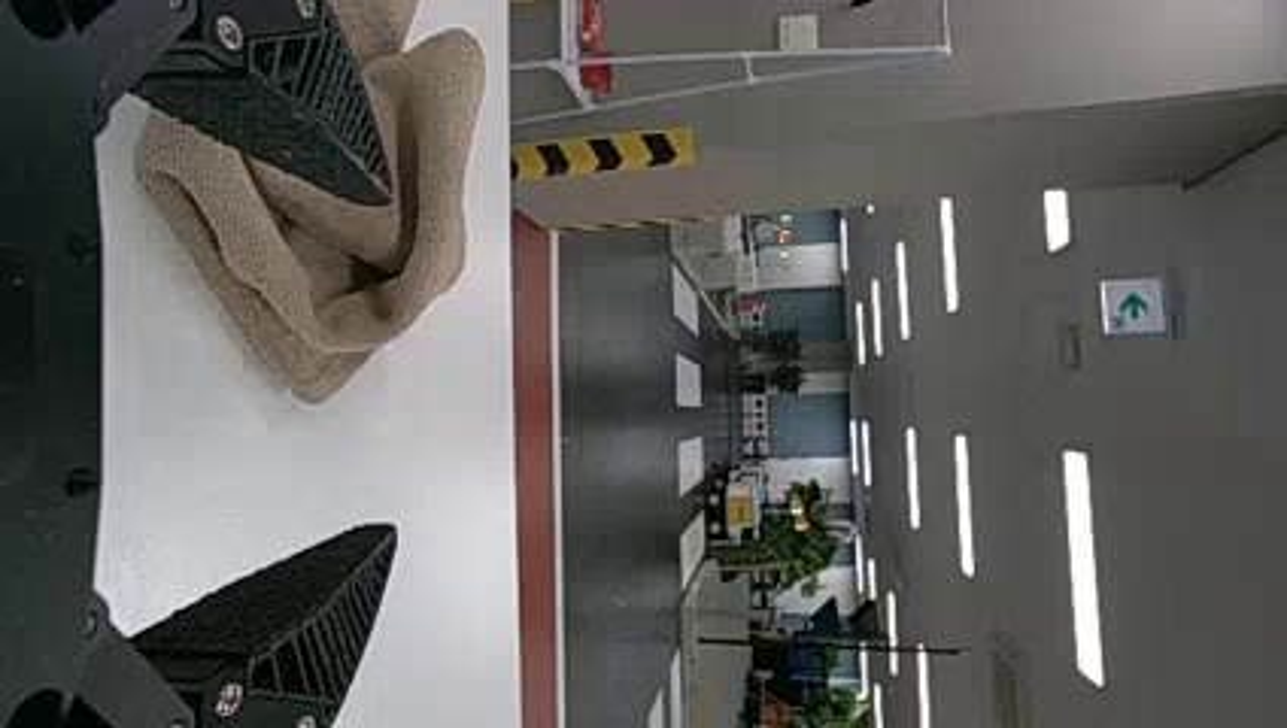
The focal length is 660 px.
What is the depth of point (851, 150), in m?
2.252
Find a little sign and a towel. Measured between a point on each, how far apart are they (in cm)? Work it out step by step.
Little sign: pixel (1133, 298), depth: about 274.8 cm
Towel: pixel (329, 271), depth: about 34.8 cm
Gap across the image: about 220.3 cm
Depth gap = 274.8 - 34.8 = 240.0 cm
Straight-line distance = sqrt(gap across the image^2 + depth gap^2) = sqrt(220.3^2 + 240.0^2) = 325.8 cm
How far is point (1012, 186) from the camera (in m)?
2.646
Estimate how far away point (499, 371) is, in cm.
62.6
